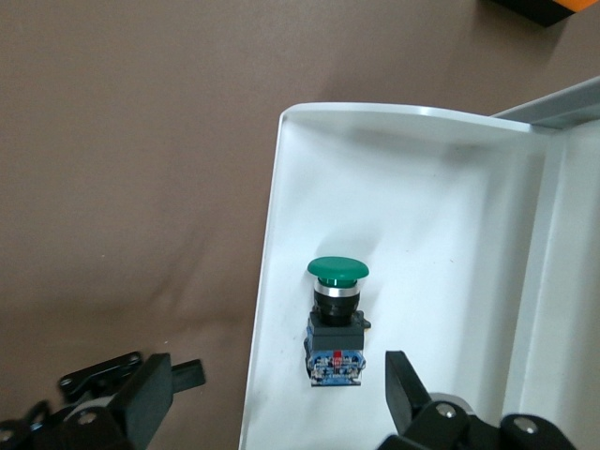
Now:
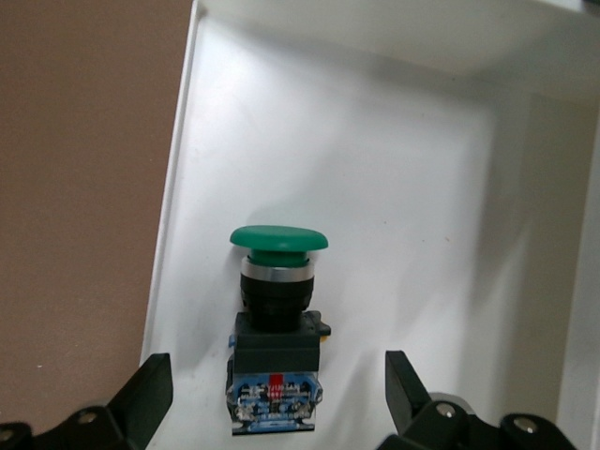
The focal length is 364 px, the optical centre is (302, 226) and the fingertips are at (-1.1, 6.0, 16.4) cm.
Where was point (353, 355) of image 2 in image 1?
[386, 338]
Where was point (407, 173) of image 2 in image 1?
[424, 216]
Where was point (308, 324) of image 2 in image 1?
[356, 320]
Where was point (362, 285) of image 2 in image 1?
[392, 293]
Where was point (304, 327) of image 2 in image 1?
[353, 322]
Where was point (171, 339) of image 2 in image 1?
[268, 328]
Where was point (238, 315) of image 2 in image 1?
[311, 314]
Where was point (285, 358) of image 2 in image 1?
[342, 341]
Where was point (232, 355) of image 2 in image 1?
[308, 339]
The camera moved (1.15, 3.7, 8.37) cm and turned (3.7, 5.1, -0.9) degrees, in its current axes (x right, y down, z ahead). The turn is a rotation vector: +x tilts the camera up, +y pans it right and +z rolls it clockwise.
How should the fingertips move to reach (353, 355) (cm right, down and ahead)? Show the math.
In image 1: (386, 338)
Lens distortion: small
Without the rotation = (386, 338) rotated by (-3.7, -5.1, 0.9) degrees = (352, 363)
Shift in y = 363 − 355 = 8 px, too small to triangulate
Depth ≈ 17.8 cm
Right of the camera = (x − centre x) × depth ÷ focal length = (353 − 302) × 17.8 ÷ 364 = 2.5 cm
Down from the camera = (y − centre y) × depth ÷ focal length = (355 − 226) × 17.8 ÷ 364 = 6.3 cm
From the fingertips = (right, down, depth) − fingertips = (2.5, 6.3, 17.8) − (-1.1, 6.0, 16.4) = (3.6, 0.3, 1.4) cm
Would the fingertips close on that exact spot? maybe
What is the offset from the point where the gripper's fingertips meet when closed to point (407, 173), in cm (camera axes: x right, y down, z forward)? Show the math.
In image 1: (424, 216)
Lens distortion: small
Without the rotation = (424, 216) rotated by (-3.7, -5.1, 0.9) degrees = (389, 241)
Shift in y = 241 − 173 = 68 px
Pixels from centre = 241 − 226 = 15 px
Depth = (focal length × move down − pixels from centre × move ahead) ÷ shift = (364 × 3.7 − 15 × 8.37) ÷ 68 = (1346.8 − 125.55) ÷ 68 = 1221.25 ÷ 68 = 18.0 cm
Right of the camera = (x − centre x) × depth ÷ focal length = (407 − 302) × 18.0 ÷ 364 = 5.2 cm
Down from the camera = (y − centre y) × depth ÷ focal length = (173 − 226) × 18.0 ÷ 364 = -2.6 cm
From the fingertips = (right, down, depth) − fingertips = (5.2, -2.6, 18.0) − (-1.1, 6.0, 16.4) = (6.3, -8.6, 1.6) cm
Would the fingertips close on that exact spot? no
